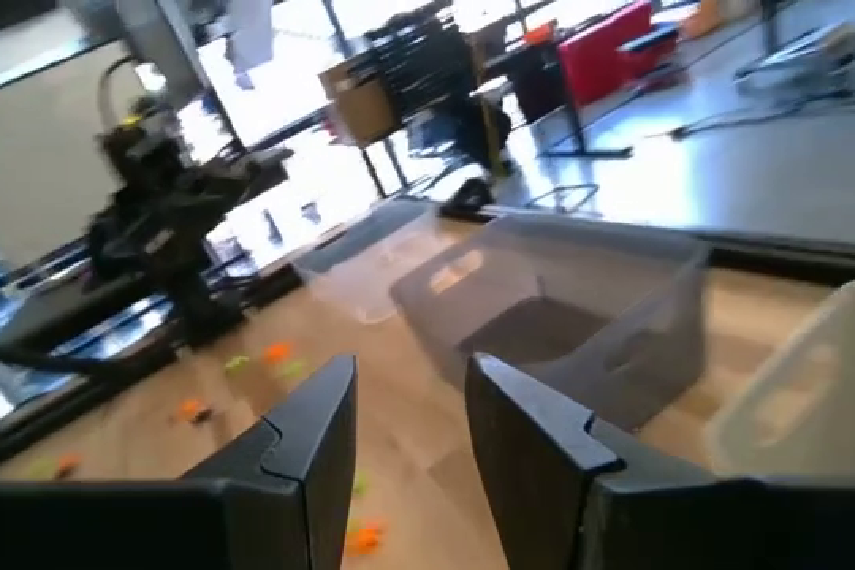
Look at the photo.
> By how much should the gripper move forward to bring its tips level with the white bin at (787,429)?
8.2 centimetres
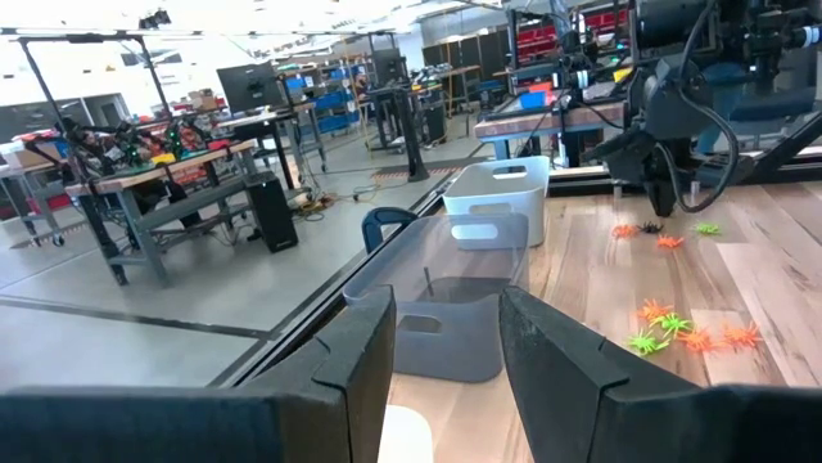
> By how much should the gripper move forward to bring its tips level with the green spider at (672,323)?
22.2 centimetres
